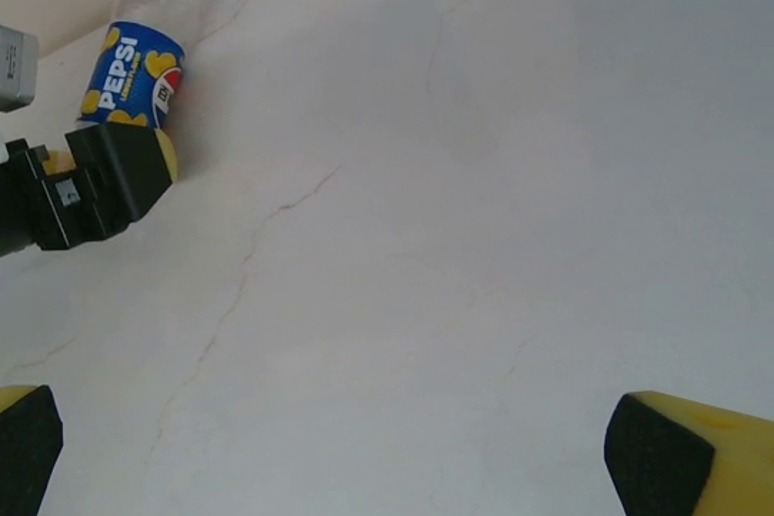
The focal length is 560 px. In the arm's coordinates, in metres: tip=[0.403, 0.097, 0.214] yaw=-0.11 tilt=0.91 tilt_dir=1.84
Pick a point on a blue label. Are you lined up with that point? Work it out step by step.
Blue label: pixel (134, 83)
Going straight down, the gripper lands at: (511, 424)
Error right in the image ≈ -0.217 m
Error up in the image ≈ 0.215 m
Image right, in the arm's axes = (cos(yaw), sin(yaw)) = (cos(-0.11), sin(-0.11)) = (0.994, -0.110)
Image up, in the arm's axes = (-sin(yaw), cos(yaw)) = (0.110, 0.994)
Move = error right · image right + error up · image up = -0.217 · (0.994, -0.110) + 0.215 · (0.110, 0.994) = (-0.192, 0.238) m
Goal = tip + move = (0.403, 0.097) + (-0.192, 0.238) = (0.211, 0.335) m
Length of the move = √((-0.192)² + 0.238²) = 0.306 m
Lined up (within 0.02 m)? 0.306 ≥ 0.02, so no
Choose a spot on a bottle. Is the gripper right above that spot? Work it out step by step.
Bottle: pixel (157, 15)
Going straight down, the gripper lands at: (511, 424)
Error right in the image ≈ -0.213 m
Error up in the image ≈ 0.278 m
Image right, in the arm's axes = (cos(yaw), sin(yaw)) = (cos(-0.11), sin(-0.11)) = (0.994, -0.110)
Image up, in the arm's axes = (-sin(yaw), cos(yaw)) = (0.110, 0.994)
Move = error right · image right + error up · image up = -0.213 · (0.994, -0.110) + 0.278 · (0.110, 0.994) = (-0.181, 0.300) m
Goal = tip + move = (0.403, 0.097) + (-0.181, 0.300) = (0.222, 0.397) m
Length of the move = √((-0.181)² + 0.300²) = 0.350 m
Lined up (within 0.02 m)? 0.350 ≥ 0.02, so no
